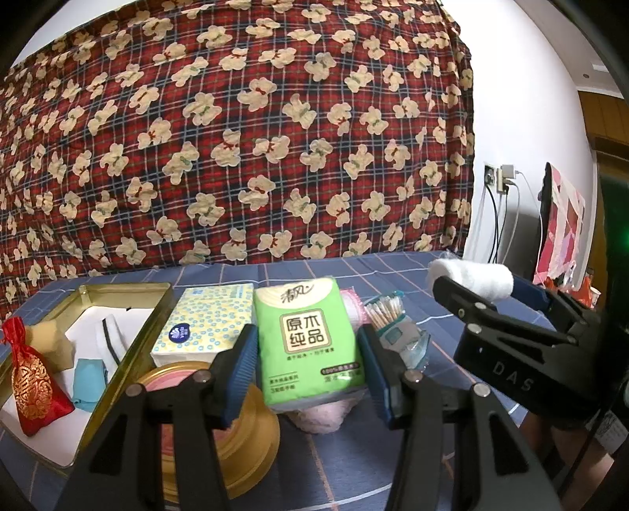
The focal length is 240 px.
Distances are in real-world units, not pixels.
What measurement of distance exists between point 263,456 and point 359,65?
673 mm

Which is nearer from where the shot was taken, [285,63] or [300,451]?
[300,451]

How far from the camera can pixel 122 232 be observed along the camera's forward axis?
0.40 m

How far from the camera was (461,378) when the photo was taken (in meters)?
0.20

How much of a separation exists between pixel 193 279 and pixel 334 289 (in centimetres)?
37.4

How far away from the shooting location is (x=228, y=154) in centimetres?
41.0

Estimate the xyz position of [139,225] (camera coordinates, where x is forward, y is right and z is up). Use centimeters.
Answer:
(40.6, -35.0, 9.0)

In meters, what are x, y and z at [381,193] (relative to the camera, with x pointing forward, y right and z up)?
(0.539, 0.176, 0.180)

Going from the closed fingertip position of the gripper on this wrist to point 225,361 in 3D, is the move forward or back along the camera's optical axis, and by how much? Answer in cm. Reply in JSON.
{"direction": "back", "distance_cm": 4.6}

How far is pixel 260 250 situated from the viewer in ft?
1.72

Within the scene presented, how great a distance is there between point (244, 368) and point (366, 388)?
56 mm

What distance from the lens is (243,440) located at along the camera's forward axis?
0.10 metres

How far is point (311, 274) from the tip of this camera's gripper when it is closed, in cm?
34.0

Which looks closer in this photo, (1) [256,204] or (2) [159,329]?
(2) [159,329]

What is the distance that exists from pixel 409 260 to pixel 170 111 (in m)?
0.63

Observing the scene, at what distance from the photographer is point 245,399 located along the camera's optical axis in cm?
13.4

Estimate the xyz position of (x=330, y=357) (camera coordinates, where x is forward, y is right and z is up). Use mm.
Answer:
(103, 10, -40)

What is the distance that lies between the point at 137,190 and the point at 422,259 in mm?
676

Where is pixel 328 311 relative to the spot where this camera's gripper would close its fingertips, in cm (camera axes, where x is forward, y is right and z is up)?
(-1.0, 1.1, 1.3)

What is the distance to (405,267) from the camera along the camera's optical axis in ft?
1.68

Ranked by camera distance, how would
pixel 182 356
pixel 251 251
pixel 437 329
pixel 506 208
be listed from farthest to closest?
pixel 506 208, pixel 251 251, pixel 437 329, pixel 182 356

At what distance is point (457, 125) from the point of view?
0.49 m

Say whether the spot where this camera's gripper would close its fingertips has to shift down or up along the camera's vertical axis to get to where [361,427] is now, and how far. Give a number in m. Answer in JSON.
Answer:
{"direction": "down", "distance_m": 0.095}

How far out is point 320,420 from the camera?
0.15 meters

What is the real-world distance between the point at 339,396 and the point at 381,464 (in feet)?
0.32

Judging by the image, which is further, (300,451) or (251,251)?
(251,251)

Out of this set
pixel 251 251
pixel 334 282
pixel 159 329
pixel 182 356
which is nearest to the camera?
pixel 334 282
